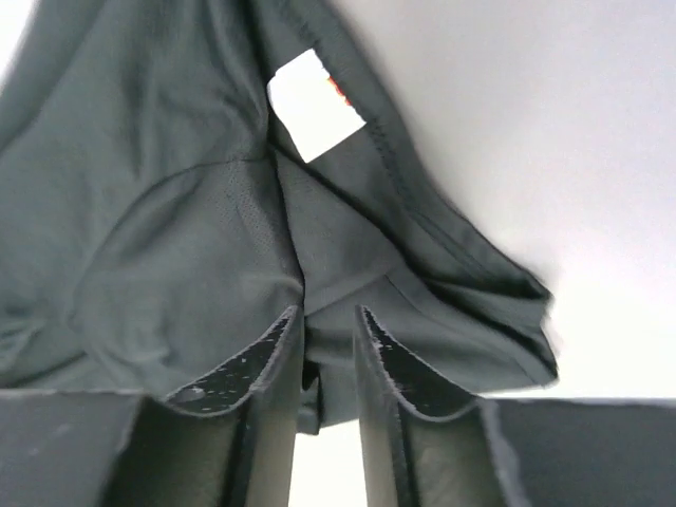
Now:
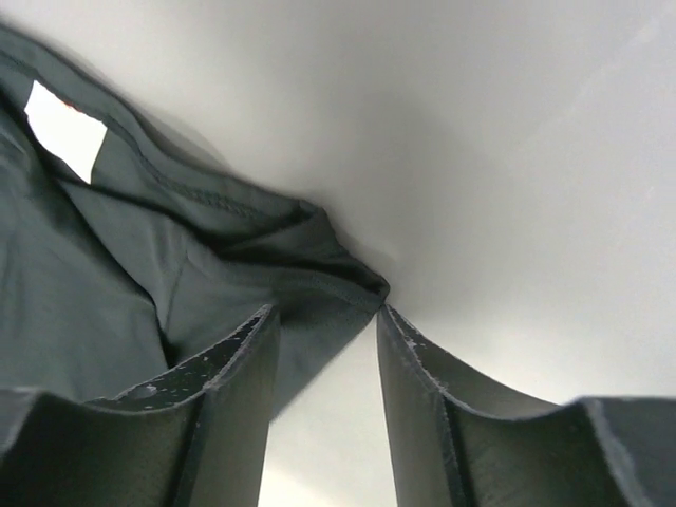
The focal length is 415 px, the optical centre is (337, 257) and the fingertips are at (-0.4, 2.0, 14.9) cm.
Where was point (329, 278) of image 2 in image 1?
[512, 342]
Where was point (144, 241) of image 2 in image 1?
[338, 238]
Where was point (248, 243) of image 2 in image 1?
[455, 286]
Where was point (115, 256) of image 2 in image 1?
[296, 241]
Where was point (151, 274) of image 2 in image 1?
[326, 267]
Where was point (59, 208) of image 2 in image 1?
[268, 178]
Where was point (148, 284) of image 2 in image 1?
[311, 272]
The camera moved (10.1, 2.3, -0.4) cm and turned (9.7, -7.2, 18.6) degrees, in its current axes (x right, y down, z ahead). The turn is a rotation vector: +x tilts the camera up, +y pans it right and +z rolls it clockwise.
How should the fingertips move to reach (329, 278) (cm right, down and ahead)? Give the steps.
In image 1: (512, 342)
Lens distortion: small
Without the rotation = (512, 342) rotated by (-9.7, 7.2, -18.6) degrees = (618, 348)
Parallax in x = 618 − 329 = 289 px
Pixels from centre = 618 − 337 = 281 px
Depth = (focal length × move right − pixels from centre × move ahead) / parallax = (415 × 10.1 − 281 × (-0.4)) / 289 = (4191.5 − (-112.4)) / 289 = 4303.9 / 289 = 14.9 cm
Right of the camera = (x − centre x) × depth / focal length = (329 − 337) × 14.9 / 415 = -0.3 cm
Down from the camera = (y − centre y) × depth / focal length = (278 − 257) × 14.9 / 415 = 0.8 cm
From the fingertips = (right, down, depth) − fingertips = (-0.3, 0.8, 14.9) − (-0.4, 2.0, 14.9) = (0.1, -1.2, 0.0) cm
Between the fingers? maybe
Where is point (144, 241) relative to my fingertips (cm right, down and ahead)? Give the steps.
In image 1: (338, 238)
Lens distortion: small
Without the rotation = (338, 238) rotated by (-9.7, 7.2, -18.6) degrees = (395, 300)
Parallax in x = 395 − 144 = 251 px
Pixels from centre = 395 − 337 = 58 px
Depth = (focal length × move right − pixels from centre × move ahead) / parallax = (415 × 10.1 − 58 × (-0.4)) / 251 = (4191.5 − (-23.2)) / 251 = 4214.7 / 251 = 16.8 cm
Right of the camera = (x − centre x) × depth / focal length = (144 − 337) × 16.8 / 415 = -7.8 cm
Down from the camera = (y − centre y) × depth / focal length = (241 − 257) × 16.8 / 415 = -0.6 cm
From the fingertips = (right, down, depth) − fingertips = (-7.8, -0.6, 16.8) − (-0.4, 2.0, 14.9) = (-7.4, -2.6, 1.9) cm
Between the fingers? no
